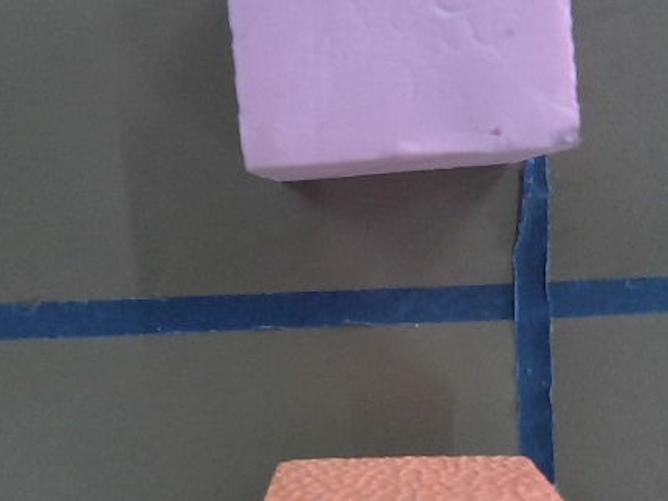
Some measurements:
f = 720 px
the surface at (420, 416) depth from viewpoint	193 mm.
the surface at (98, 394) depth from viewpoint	195 mm.
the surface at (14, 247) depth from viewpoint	193 mm.
